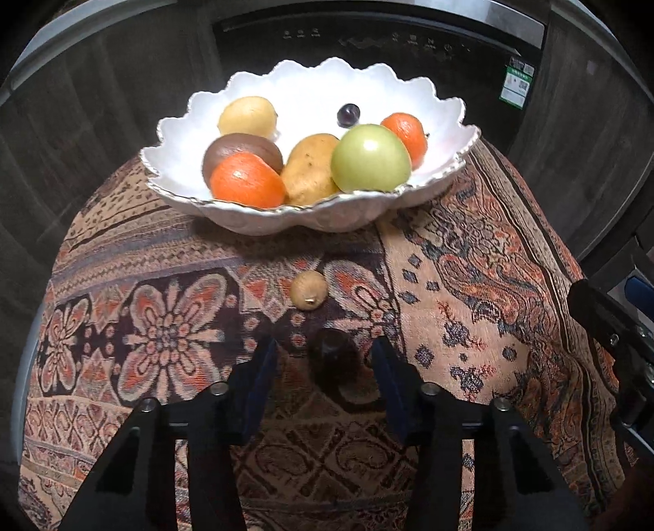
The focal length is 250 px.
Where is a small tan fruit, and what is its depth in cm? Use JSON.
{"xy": [309, 291], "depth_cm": 13.6}
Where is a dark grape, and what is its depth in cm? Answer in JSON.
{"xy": [348, 114], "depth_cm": 22.6}
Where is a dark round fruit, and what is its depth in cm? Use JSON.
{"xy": [333, 360], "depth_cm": 11.6}
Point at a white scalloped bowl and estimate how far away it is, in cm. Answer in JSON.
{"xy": [261, 220], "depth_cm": 11.8}
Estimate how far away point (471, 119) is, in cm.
30.9
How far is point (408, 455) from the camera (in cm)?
10.1
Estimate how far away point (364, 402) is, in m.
0.119
